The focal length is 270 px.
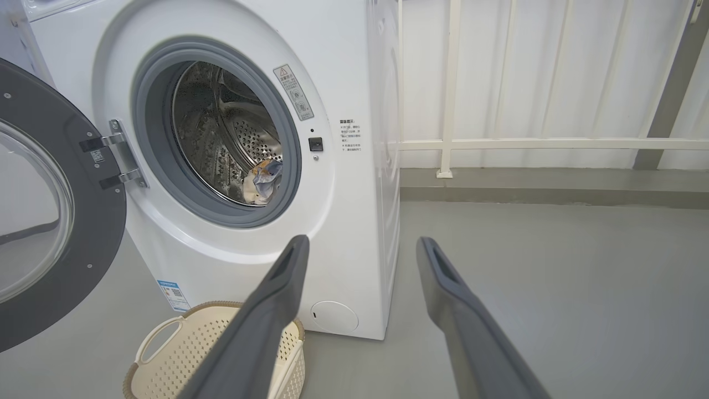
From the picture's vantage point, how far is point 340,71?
0.35m

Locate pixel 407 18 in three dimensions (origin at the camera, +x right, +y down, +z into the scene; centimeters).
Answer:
(19.5, -67.3, 98.8)

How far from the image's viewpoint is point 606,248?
2.698 ft

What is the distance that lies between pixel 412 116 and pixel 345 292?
2.831ft

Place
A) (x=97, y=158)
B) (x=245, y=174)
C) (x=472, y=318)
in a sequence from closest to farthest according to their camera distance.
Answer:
(x=472, y=318)
(x=97, y=158)
(x=245, y=174)

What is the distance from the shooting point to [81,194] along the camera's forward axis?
0.43 meters

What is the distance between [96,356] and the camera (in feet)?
2.03

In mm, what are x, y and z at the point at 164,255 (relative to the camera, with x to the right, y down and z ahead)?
(-436, 130, 608)

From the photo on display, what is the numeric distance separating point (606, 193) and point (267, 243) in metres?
1.28

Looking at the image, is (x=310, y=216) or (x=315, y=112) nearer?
(x=315, y=112)

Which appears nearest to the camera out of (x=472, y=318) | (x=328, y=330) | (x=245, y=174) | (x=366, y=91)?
(x=472, y=318)

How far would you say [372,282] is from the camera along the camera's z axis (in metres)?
0.50

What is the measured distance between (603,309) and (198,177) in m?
0.99

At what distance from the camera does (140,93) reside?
17.40 inches

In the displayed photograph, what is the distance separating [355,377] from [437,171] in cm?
91.9

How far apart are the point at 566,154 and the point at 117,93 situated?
1.52m

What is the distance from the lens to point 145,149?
49.5 cm

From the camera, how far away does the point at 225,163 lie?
2.452 feet

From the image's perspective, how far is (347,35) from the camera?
33.4 centimetres

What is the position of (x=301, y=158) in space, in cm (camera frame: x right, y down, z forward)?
(-8.8, -6.7, 44.7)

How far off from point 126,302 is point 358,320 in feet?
2.41

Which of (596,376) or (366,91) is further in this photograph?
(596,376)

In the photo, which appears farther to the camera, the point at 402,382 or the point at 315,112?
the point at 402,382
